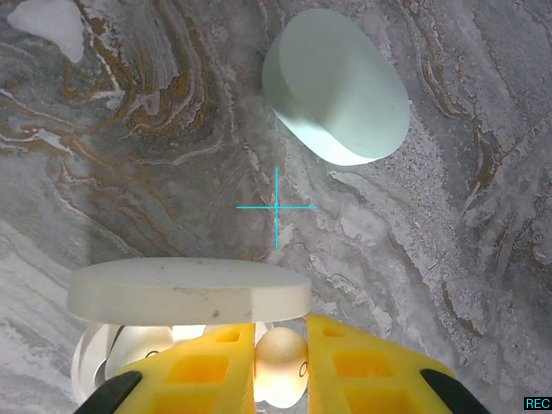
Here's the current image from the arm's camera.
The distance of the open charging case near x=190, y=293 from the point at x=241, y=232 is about 6.0 centimeters.
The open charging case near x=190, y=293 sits 6.7 centimeters from the camera.
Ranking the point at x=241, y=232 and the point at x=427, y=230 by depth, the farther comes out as the point at x=427, y=230.
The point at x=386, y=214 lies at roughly 15.2 centimeters from the camera.
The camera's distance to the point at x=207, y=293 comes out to 6.8 centimeters.
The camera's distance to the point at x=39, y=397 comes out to 10.1 centimeters.
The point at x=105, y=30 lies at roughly 11.2 centimeters from the camera.
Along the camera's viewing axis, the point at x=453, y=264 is 16.7 centimeters out.
